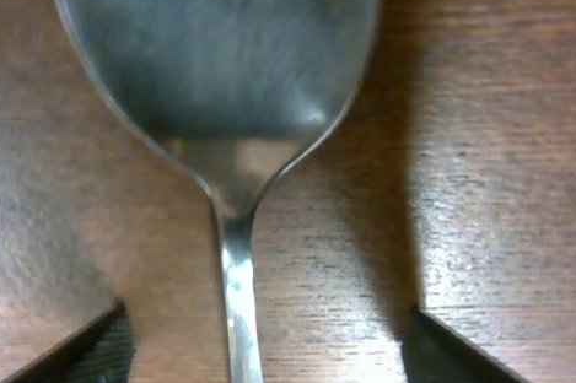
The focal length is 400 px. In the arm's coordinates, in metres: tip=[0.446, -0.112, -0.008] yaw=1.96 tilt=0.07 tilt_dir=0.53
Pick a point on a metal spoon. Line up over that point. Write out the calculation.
Metal spoon: pixel (224, 44)
Going straight down, the gripper lands at: (262, 327)
Gap right in the image ≈ -0.007 m
Gap up in the image ≈ 0.065 m
Image right, in the arm's axes = (cos(yaw), sin(yaw)) = (cos(1.96), sin(1.96)) = (-0.379, 0.925)
Image up, in the arm's axes = (-sin(yaw), cos(yaw)) = (-0.925, -0.379)
Move = gap right × image right + gap up × image up = -0.007 × (-0.379, 0.925) + 0.065 × (-0.925, -0.379) = (-0.057, -0.031) m
Goal = tip + move = (0.446, -0.112) + (-0.057, -0.031) = (0.389, -0.143) m
Distance to move = √((-0.057)² + (-0.031)²) = 0.065 m
Lined up before the move (within 0.02 m)? 0.065 ≥ 0.02, so no
